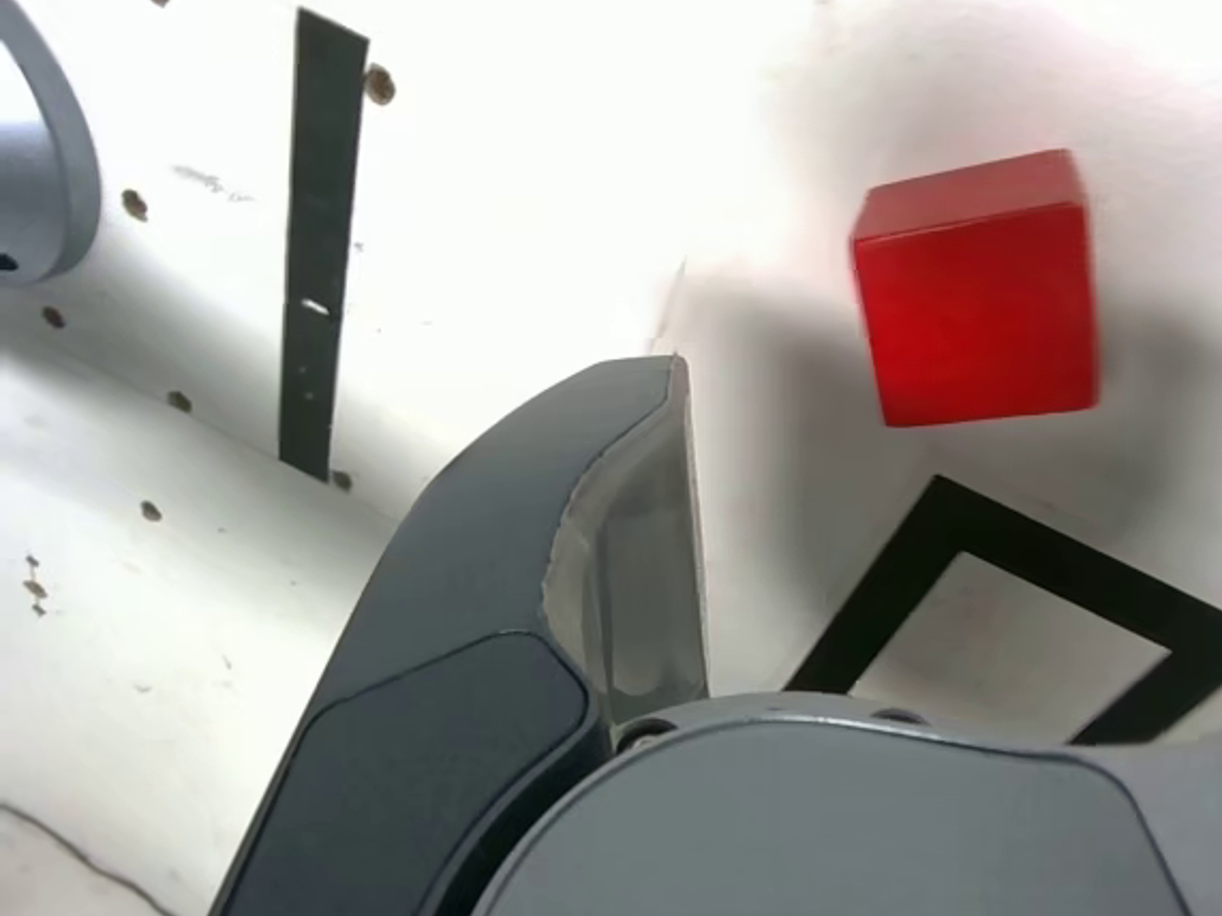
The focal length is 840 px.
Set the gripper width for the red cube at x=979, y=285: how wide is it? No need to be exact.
Just about 4 centimetres.

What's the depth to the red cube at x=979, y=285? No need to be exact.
That's 15 centimetres.

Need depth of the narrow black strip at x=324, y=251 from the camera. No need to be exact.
Approximately 24 centimetres.

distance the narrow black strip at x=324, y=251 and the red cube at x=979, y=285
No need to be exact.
I'd say 18 centimetres.

